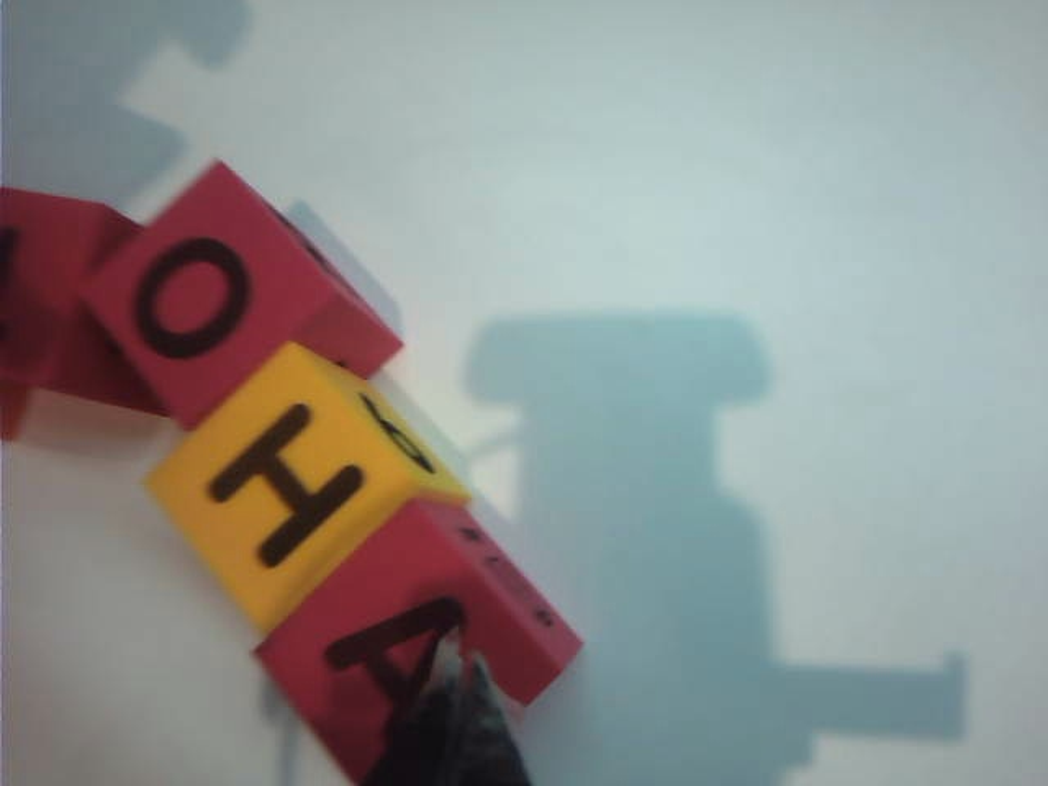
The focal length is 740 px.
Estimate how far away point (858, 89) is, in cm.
22.2
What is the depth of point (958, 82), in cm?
21.8
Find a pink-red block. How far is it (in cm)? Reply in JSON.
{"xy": [220, 282], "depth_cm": 18.6}
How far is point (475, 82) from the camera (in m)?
0.241
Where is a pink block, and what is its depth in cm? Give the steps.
Pixel: (56, 238)
Opposite edges: (80, 200), (80, 395)
Span in pixels = 395 − 200 = 195 px
Physical span ≈ 5.2 cm
Distance = focal length × physical span / span in pixels = 740 × 5.2 / 195 = 19.7 cm
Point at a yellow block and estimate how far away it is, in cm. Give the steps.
Pixel: (307, 459)
Opposite edges: (232, 395), (353, 548)
Span in pixels = √((353 − 232)² + (548 − 395)²) = 195 px
Physical span ≈ 4.8 cm
Distance = focal length × physical span / span in pixels = 740 × 4.8 / 195 = 18.2 cm
